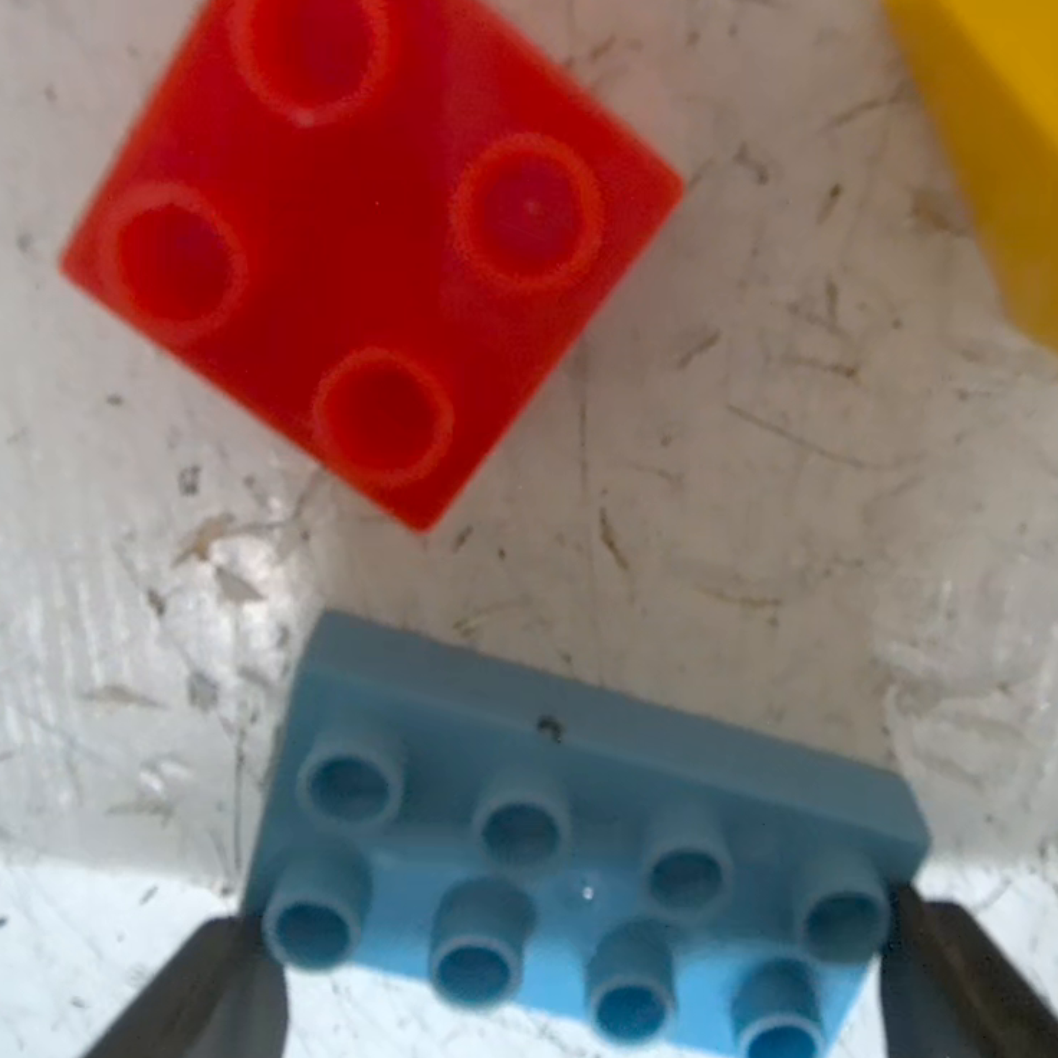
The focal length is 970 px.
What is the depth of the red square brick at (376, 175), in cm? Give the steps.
Actual size ≈ 3.0 cm
Edge pixels: (217, 388), (496, 15)
Size in the image = sqrt((496 - 217)^2 + (388 - 15)^2) = 466 px
Distance = focal length * actual size / size in the image = 970 * 3.0 / 466 = 6.2 cm
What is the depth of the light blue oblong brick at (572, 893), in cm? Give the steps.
Actual size ≈ 3.2 cm
Edge pixels: (539, 1012), (629, 699)
Size in the image = sqrt((629 - 539)^2 + (1012 - 699)^2) = 326 px
Distance = focal length * actual size / size in the image = 970 * 3.2 / 326 = 9.5 cm
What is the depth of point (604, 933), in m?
0.10
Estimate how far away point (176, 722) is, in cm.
10.3
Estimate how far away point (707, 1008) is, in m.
0.10
